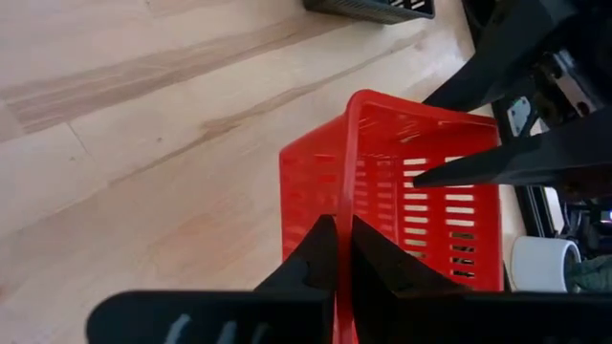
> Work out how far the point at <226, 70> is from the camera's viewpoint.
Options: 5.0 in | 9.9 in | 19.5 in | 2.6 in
9.9 in
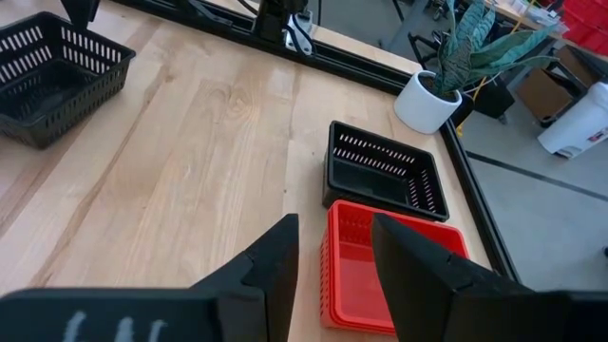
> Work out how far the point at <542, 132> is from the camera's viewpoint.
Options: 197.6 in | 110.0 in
110.0 in
